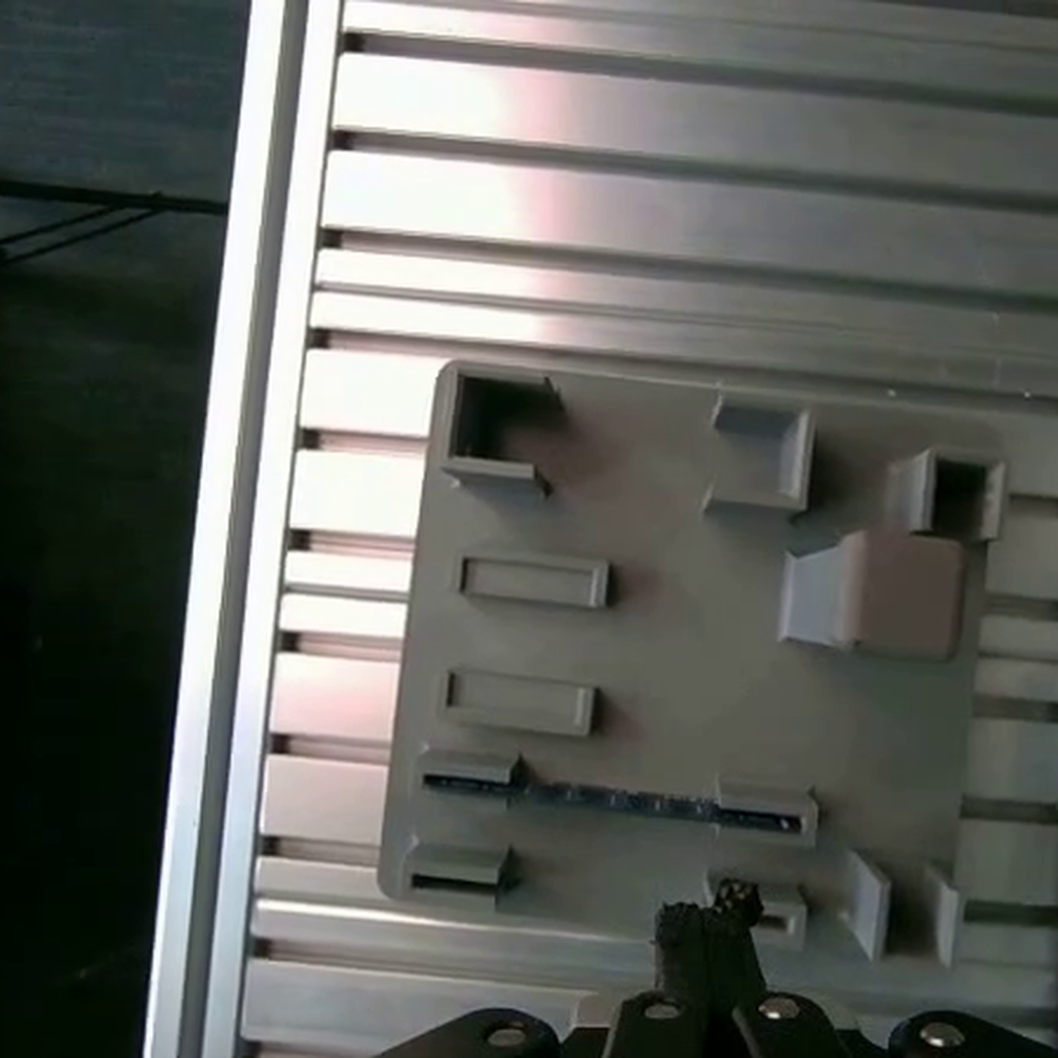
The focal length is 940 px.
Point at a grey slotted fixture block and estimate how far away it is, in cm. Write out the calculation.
Pixel: (649, 748)
Edges: (407, 646), (969, 703)
Apparent size = sqrt((969 - 407)^2 + (703 - 646)^2) = 565 px
Real size ≈ 21.6 cm
Distance from the camera = focal length * real size / apparent size = 940 * 21.6 / 565 = 35.9 cm
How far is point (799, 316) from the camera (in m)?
0.366
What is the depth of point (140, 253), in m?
1.233
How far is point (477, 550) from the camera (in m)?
0.346
